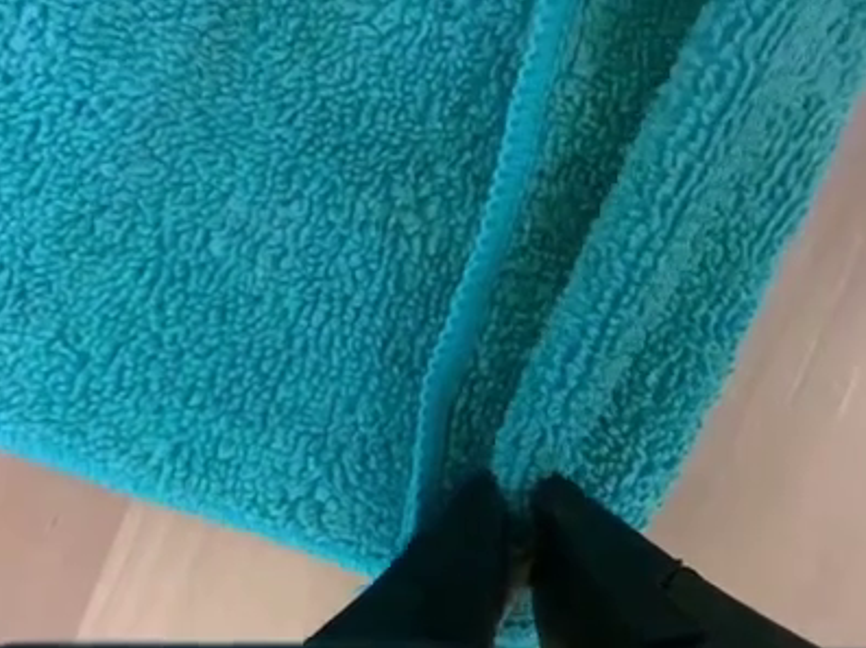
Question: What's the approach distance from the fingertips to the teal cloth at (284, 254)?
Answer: approximately 2.2 cm

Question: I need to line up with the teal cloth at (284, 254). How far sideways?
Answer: 3.8 cm left

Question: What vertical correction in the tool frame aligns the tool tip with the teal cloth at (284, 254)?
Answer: 3.7 cm up

